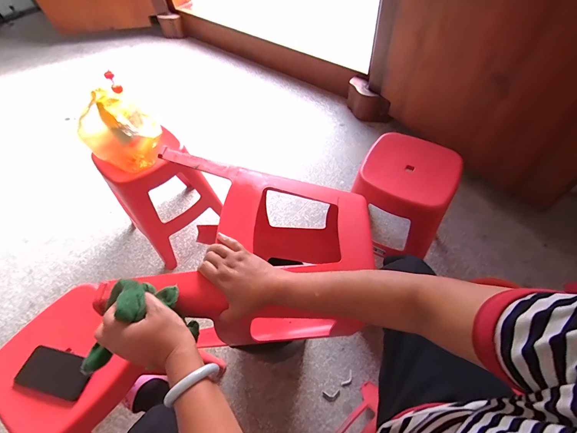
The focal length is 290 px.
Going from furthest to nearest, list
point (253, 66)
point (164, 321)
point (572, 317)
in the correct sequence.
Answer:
point (253, 66), point (164, 321), point (572, 317)

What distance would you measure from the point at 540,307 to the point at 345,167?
1.403 meters

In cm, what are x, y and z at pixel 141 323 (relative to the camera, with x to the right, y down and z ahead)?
(-20.2, 14.8, 39.5)

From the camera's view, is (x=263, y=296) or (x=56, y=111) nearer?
(x=263, y=296)

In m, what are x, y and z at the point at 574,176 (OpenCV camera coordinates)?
(1.099, -0.152, 1.102)

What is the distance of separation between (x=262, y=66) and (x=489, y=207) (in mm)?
1987

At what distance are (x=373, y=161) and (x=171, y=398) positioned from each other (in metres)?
0.816

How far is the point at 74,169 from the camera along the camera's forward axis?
1699mm

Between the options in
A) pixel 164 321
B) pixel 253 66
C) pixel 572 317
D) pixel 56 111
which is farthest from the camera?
pixel 253 66

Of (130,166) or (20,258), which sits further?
(20,258)

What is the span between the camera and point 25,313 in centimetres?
119.1

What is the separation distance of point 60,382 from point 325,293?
62.7cm

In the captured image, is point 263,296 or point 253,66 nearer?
point 263,296

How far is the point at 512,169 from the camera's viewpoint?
3.638ft

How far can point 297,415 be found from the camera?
36.62 inches

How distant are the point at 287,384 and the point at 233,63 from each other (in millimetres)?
2480

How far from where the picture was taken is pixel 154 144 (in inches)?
38.12

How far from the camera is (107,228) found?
4.682 feet

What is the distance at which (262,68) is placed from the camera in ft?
7.737

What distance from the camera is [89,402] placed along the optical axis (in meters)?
0.605

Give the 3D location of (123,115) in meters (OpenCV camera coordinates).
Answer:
(-0.519, -0.317, 0.904)

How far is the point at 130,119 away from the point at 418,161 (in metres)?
0.929

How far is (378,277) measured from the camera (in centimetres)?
38.2
